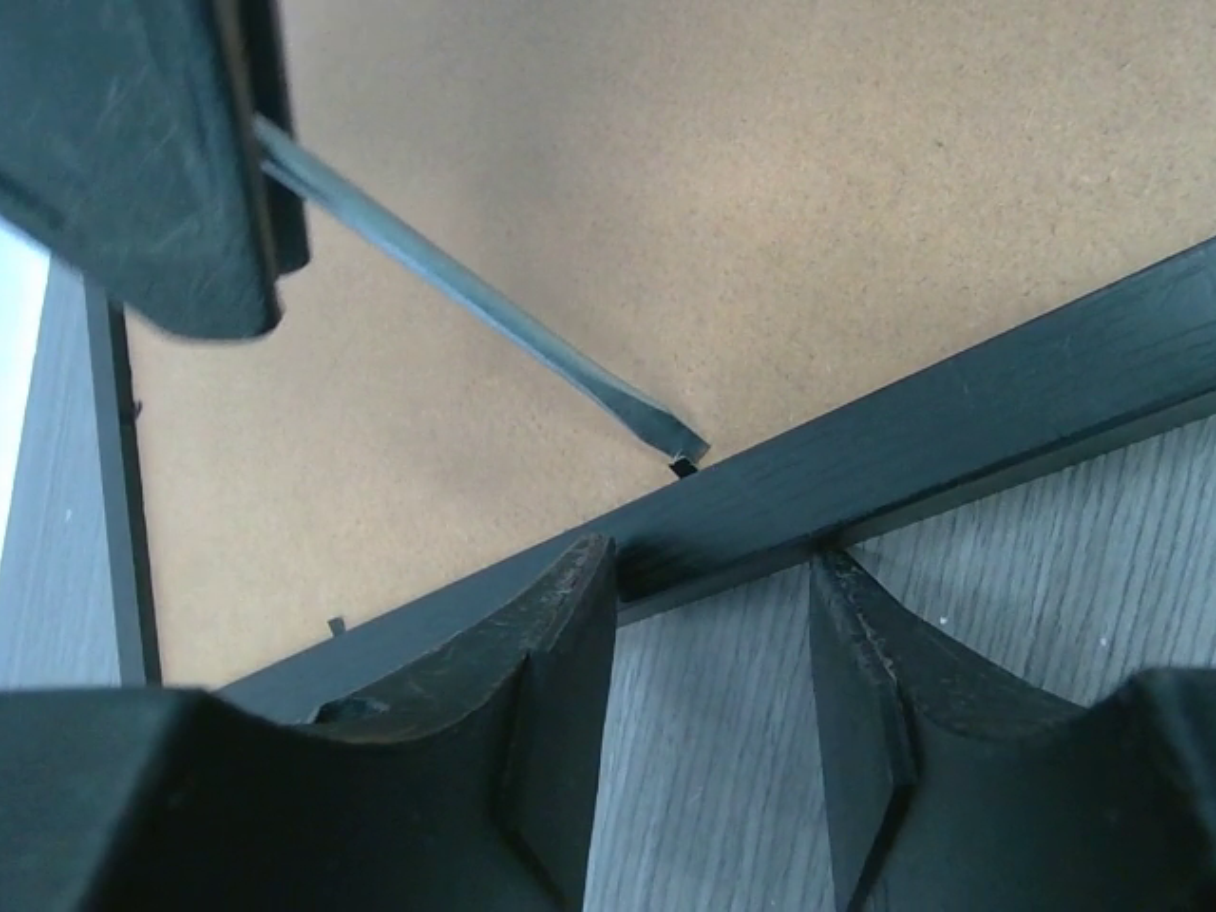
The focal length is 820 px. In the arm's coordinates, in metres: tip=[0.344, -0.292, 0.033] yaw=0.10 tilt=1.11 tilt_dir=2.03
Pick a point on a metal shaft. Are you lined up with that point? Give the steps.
Metal shaft: at (297, 170)
Where the gripper would land if lowered straight down: (711, 559)
Gap right in the picture ≈ -0.015 m
Gap up in the picture ≈ 0.050 m
Picture right, in the arm's axes = (cos(yaw), sin(yaw)) = (cos(0.10), sin(0.10)) = (0.995, 0.100)
Picture up, in the arm's axes = (-sin(yaw), cos(yaw)) = (-0.100, 0.995)
Move = gap right * picture right + gap up * picture up = -0.015 * (0.995, 0.100) + 0.050 * (-0.100, 0.995) = (-0.020, 0.048) m
Target = tip + move = (0.344, -0.292) + (-0.020, 0.048) = (0.324, -0.244) m
Distance to move = sqrt((-0.020)^2 + 0.048^2) = 0.052 m
Lined up (within 0.02 m)? 0.052 >= 0.02, so no
